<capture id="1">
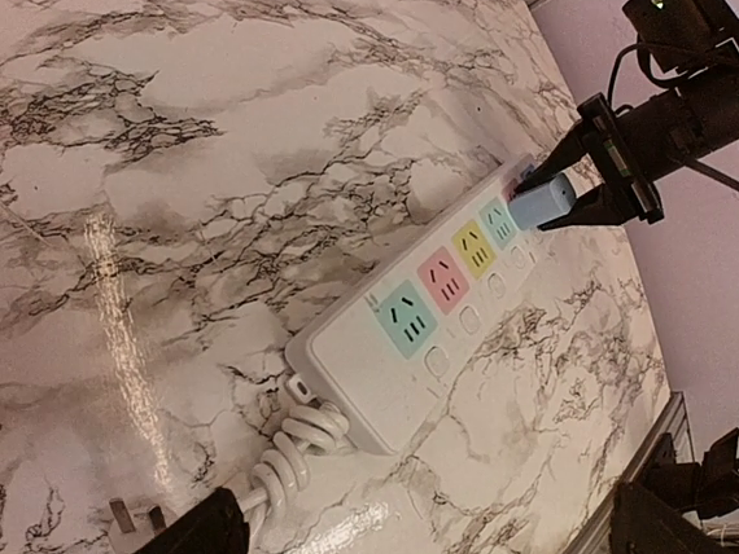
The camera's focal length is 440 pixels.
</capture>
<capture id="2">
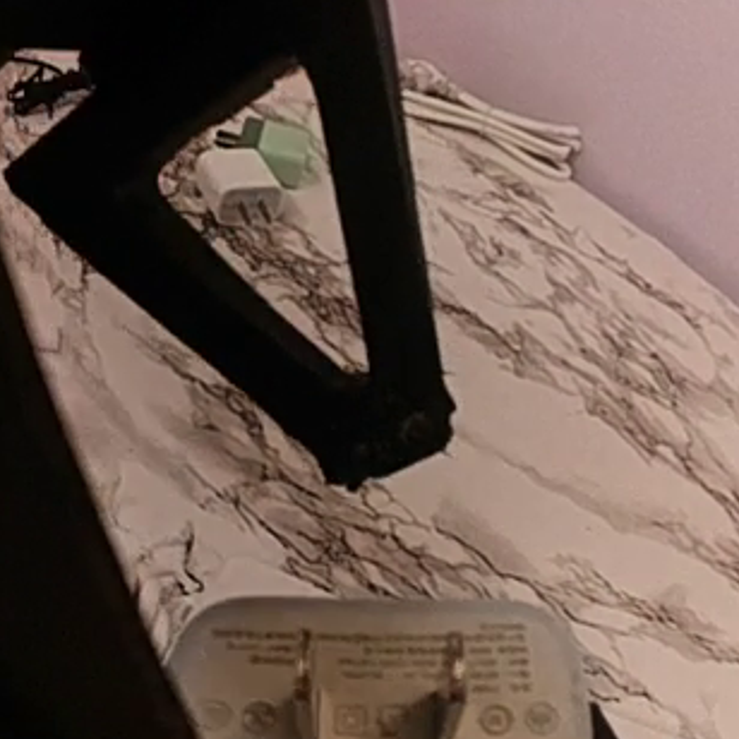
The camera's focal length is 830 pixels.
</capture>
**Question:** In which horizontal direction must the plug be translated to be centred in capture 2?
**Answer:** right

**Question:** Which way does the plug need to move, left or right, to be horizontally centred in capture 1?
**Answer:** left

